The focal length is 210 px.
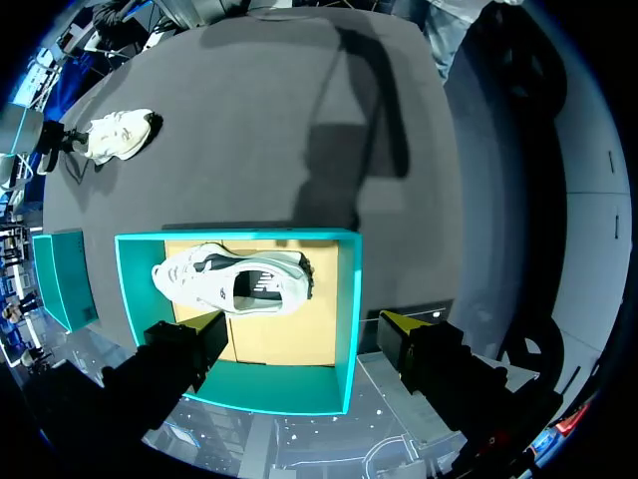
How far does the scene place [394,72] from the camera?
338mm

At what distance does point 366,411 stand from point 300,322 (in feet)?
1.135

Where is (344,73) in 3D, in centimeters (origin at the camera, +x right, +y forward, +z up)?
(6.7, 33.8, 34.7)

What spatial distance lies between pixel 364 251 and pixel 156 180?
461 millimetres

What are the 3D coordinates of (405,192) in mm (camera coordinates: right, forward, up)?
(176, 367, 89)

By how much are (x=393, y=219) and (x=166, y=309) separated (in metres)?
0.498

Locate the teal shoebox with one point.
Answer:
[345,299]

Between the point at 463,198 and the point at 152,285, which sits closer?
the point at 152,285

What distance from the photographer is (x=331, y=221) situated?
370 millimetres

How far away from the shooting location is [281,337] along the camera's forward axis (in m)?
0.384

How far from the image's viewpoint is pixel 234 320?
0.380 meters

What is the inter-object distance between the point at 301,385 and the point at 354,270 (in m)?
0.267

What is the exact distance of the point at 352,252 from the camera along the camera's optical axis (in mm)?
254

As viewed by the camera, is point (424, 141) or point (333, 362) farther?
point (333, 362)

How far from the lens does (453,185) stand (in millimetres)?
367

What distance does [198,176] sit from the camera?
35.6 cm

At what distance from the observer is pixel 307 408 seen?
27.0cm
